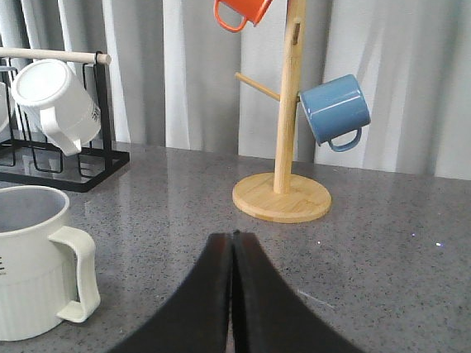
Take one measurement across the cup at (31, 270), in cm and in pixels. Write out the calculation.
Physical span ≈ 12.2 cm
Edges: (24, 186), (38, 335)
Span in pixels = √((38 − 24)² + (335 − 186)²) = 150 px
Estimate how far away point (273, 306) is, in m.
0.08
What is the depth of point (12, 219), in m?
0.35
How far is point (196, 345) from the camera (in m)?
0.07
